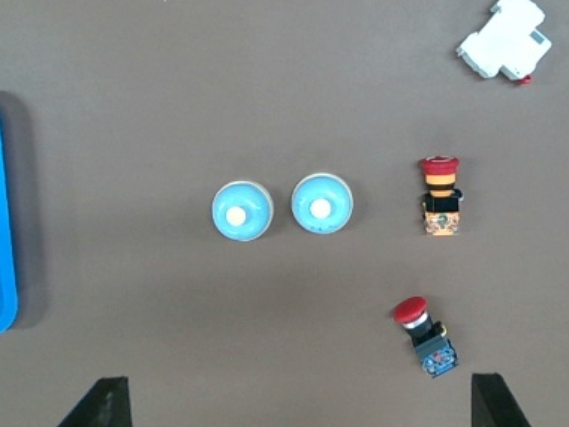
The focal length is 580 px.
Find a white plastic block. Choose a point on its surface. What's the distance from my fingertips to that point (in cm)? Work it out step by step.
Where the fingertips would meet: pixel (300, 385), depth ~ 16.4 cm
White plastic block: pixel (509, 45), depth ~ 55.3 cm
Forward = object depth - fingertip depth = 55.3 - 16.4 = 38.9 cm
Right of the fingertips ~ 17.4 cm
Down from the fingertips ~ -18.3 cm
Total distance = sqrt(forward**2 + right**2 + down**2) = sqrt(38.9**2 + 17.4**2 + (-18.3)**2) = 46.4 cm
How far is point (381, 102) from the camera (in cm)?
59.8
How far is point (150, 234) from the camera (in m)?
0.628
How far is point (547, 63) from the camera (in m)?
0.583
